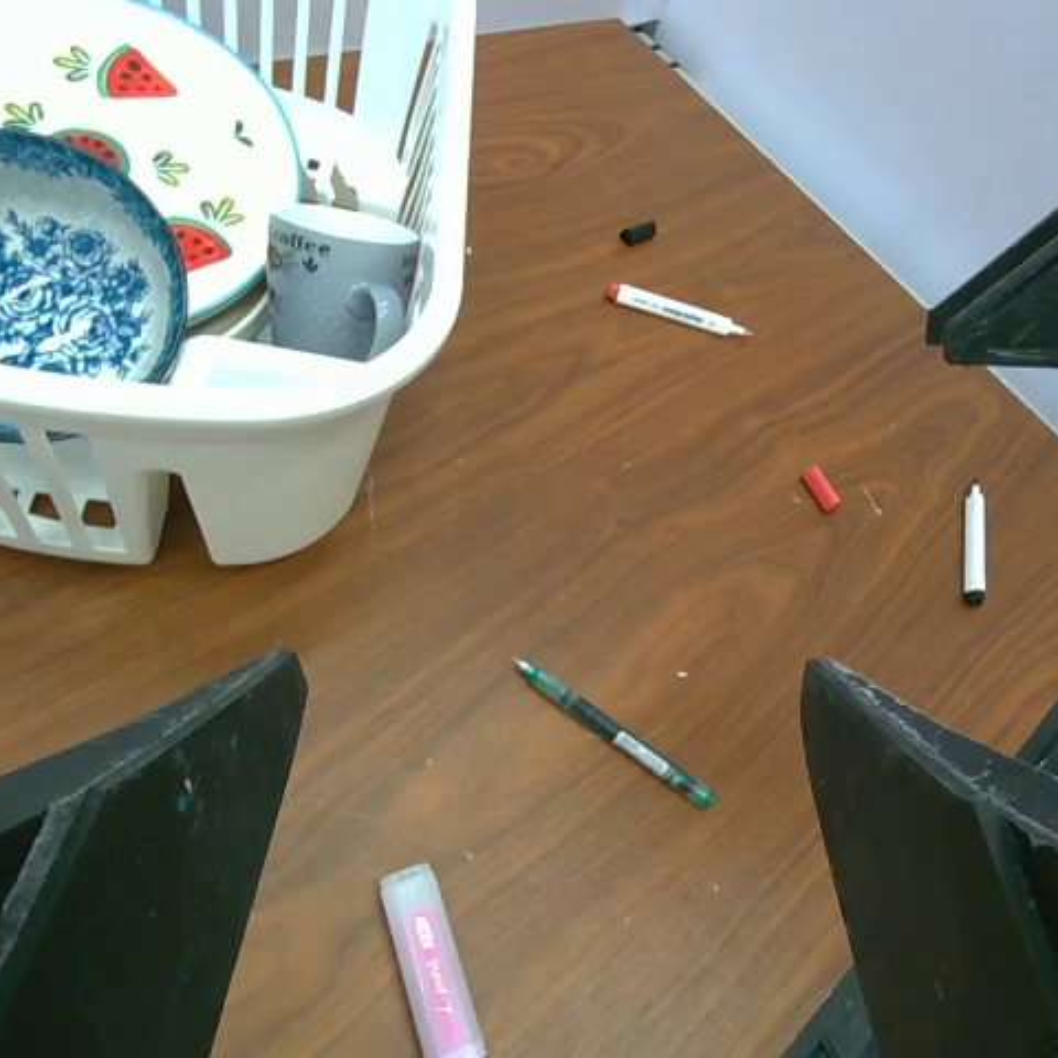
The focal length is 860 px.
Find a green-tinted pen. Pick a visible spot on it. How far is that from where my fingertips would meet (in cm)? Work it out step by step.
Where the fingertips would meet: pixel (548, 678), depth: about 14.8 cm
Green-tinted pen: pixel (541, 677), depth: about 43.7 cm
Forward = object depth - fingertip depth = 43.7 - 14.8 = 28.9 cm
Right of the fingertips: about -2.0 cm
Down from the fingertips: about 4.8 cm
Total distance = sqrt(forward^2 + right^2 + down^2) = sqrt(28.9^2 + (-2.0)^2 + 4.8^2) = 29.4 cm
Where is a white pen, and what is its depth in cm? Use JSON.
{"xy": [629, 296], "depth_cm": 61.6}
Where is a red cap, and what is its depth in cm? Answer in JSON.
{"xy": [814, 479], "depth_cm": 57.6}
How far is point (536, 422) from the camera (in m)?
0.532
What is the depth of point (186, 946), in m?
0.106
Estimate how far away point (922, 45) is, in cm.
72.0
